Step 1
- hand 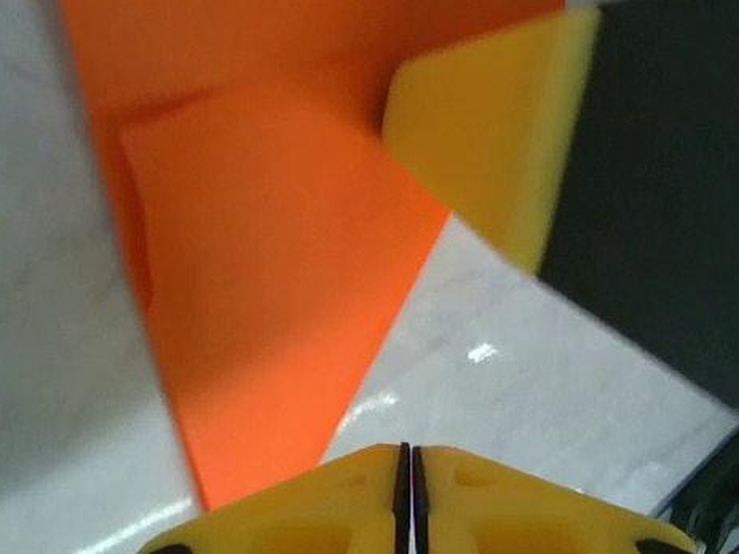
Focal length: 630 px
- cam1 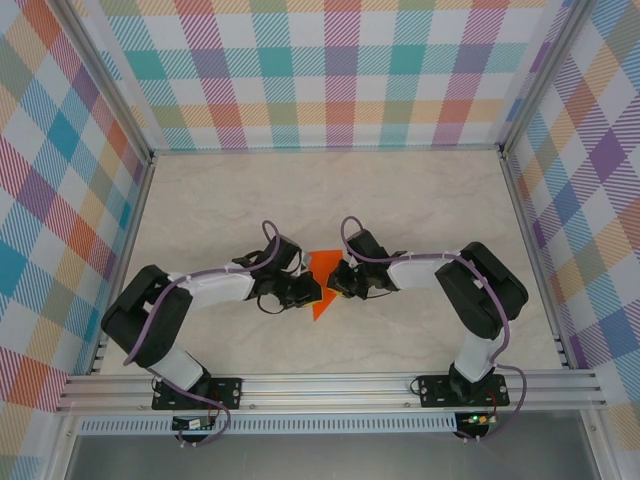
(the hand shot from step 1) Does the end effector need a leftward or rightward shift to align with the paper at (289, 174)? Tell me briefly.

The paper at (289, 174)? left.

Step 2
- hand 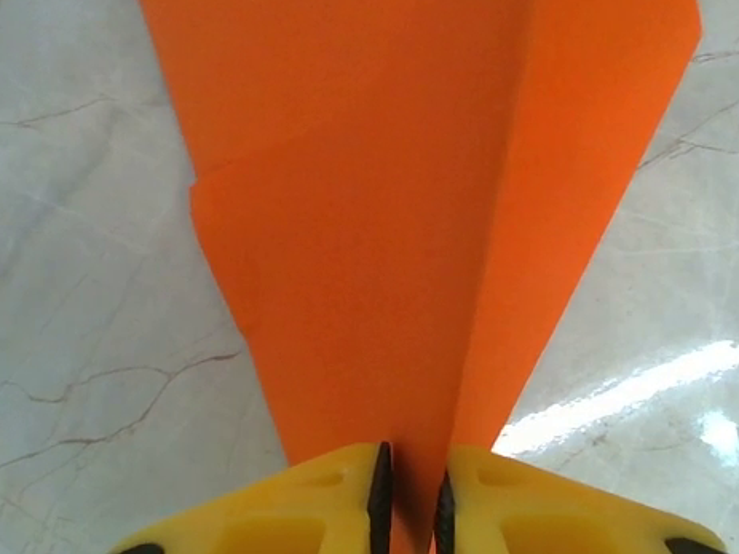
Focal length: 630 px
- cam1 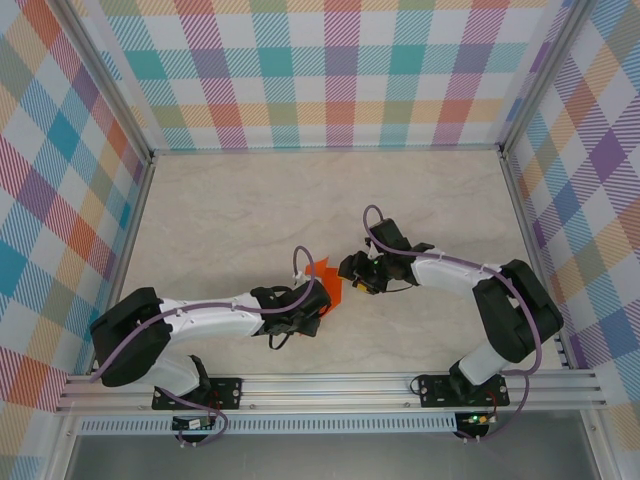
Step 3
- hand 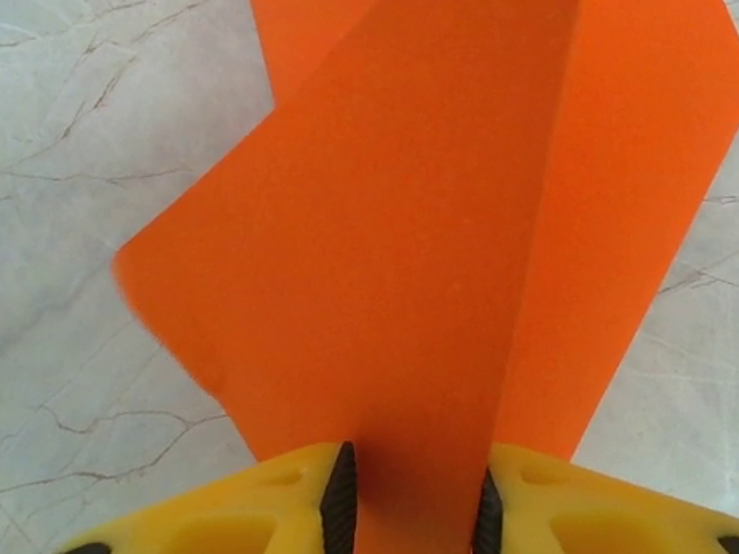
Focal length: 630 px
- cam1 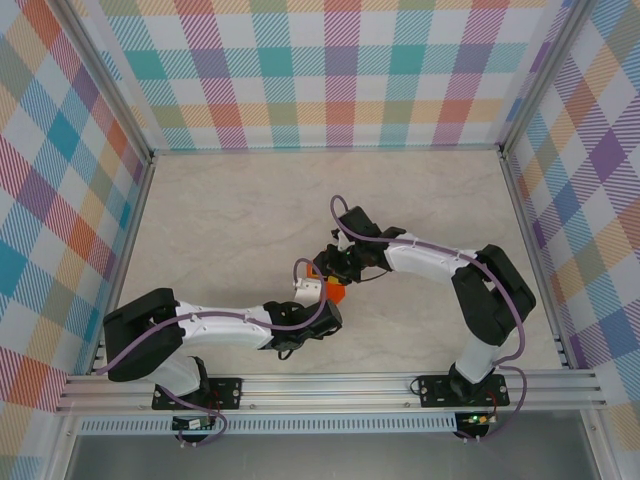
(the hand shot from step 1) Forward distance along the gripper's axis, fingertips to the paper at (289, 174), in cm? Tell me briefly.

Around 2.7 cm forward.

